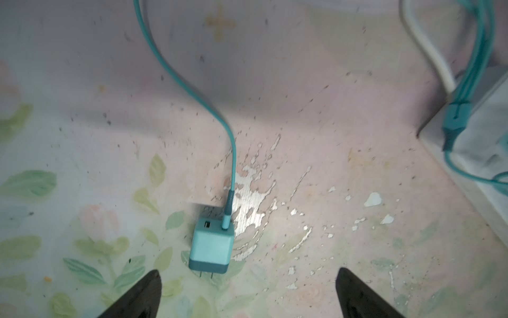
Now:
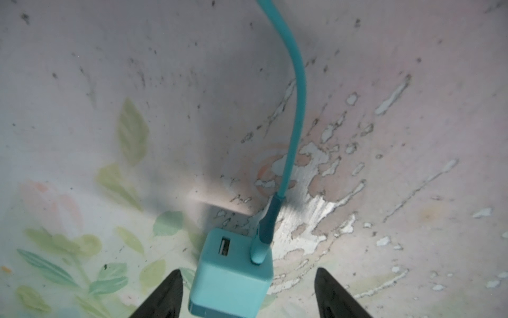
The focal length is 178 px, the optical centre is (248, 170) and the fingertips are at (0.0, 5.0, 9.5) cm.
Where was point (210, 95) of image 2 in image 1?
[197, 148]
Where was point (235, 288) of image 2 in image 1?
[216, 244]
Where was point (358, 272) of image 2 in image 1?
[287, 233]
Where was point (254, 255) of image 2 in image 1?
[223, 224]
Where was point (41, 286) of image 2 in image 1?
[74, 289]
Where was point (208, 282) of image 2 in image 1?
[200, 243]
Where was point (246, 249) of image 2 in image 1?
[219, 224]
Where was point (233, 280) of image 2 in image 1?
[213, 239]
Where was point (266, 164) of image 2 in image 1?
[227, 177]
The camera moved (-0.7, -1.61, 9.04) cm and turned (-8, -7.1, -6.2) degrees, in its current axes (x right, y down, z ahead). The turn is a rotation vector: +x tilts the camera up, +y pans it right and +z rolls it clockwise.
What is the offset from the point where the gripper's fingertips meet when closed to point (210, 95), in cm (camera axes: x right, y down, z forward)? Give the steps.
Match in image 1: (197, 148)
Lens distortion: small
Without the rotation = (197, 148) rotated by (8, 7.1, 6.2) degrees = (223, 119)
Parallax in y = 119 - 95 = 24 px
Pixels from centre = 119 - 170 = -51 px
Depth = (focal length × move down - pixels from centre × move ahead) / parallax = (178 × (-1.61) - (-51) × 9.04) / 24 = (-286.58 - (-461.04)) / 24 = 174.46 / 24 = 7.3 cm
Right of the camera ≈ -1.6 cm
Down from the camera ≈ -2.8 cm
Offset = (right, down, depth) - fingertips = (-1.6, -2.8, 7.3) - (0.0, 5.0, 9.5) = (-1.6, -7.8, -2.2) cm
Between the fingers? no
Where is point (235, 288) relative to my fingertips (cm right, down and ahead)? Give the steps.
Match in image 1: (216, 244)
Lens distortion: small
Without the rotation = (216, 244) rotated by (8, 7.1, 6.2) degrees = (233, 213)
Parallax in y = 213 - 288 = -75 px
Pixels from centre = 213 - 170 = 43 px
Depth = (focal length × move down - pixels from centre × move ahead) / parallax = (178 × (-1.61) - 43 × 9.04) / (-75) = (-286.58 - 388.72) / (-75) = -675.3 / (-75) = 9.0 cm
Right of the camera ≈ -0.6 cm
Down from the camera ≈ 5.6 cm
Offset = (right, down, depth) - fingertips = (-0.6, 5.6, 9.0) - (0.0, 5.0, 9.5) = (-0.6, 0.6, -0.5) cm
Between the fingers? yes
